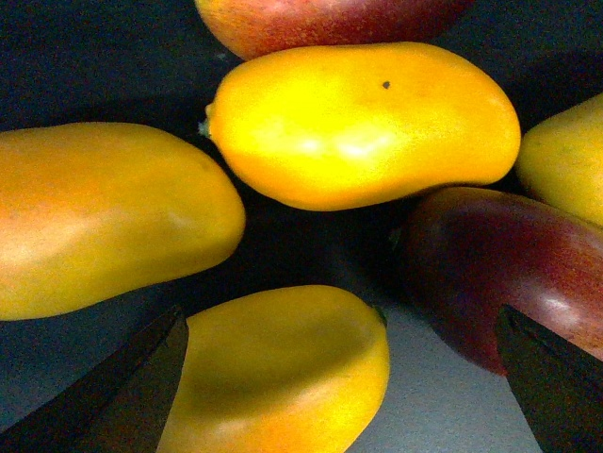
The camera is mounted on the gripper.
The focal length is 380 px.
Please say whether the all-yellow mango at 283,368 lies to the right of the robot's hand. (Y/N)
N

